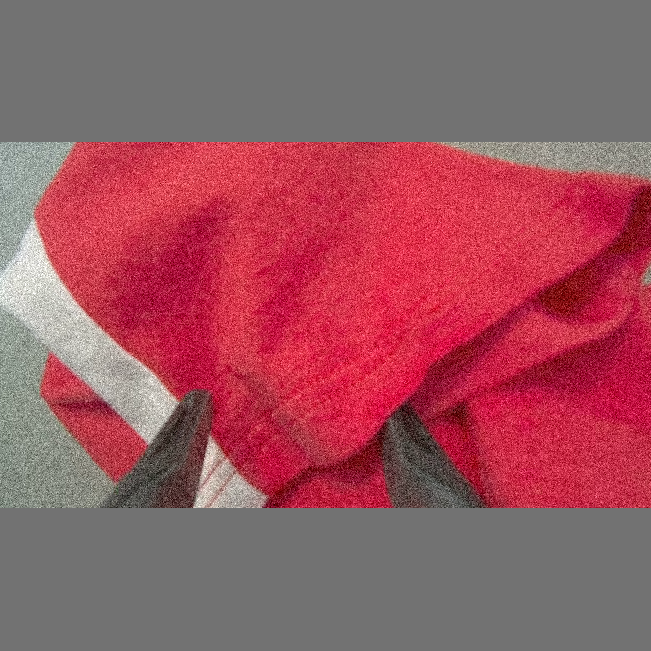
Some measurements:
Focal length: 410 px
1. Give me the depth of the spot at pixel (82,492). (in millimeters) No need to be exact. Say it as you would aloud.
One hundred eighty-four millimetres
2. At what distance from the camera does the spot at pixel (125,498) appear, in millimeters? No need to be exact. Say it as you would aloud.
Sixty-nine millimetres
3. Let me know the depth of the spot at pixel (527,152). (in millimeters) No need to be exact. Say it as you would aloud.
Two hundred four millimetres
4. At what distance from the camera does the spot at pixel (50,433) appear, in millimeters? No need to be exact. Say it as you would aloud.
Two hundred thirty-one millimetres
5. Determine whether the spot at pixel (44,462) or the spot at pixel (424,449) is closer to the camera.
The spot at pixel (424,449)
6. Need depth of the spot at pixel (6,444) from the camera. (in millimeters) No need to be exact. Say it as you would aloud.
Two hundred fifty-one millimetres
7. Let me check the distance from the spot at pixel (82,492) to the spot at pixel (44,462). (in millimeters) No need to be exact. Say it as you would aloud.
Fifty-four millimetres
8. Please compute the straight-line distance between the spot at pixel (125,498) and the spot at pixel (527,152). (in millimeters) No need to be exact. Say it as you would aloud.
Two hundred seventeen millimetres
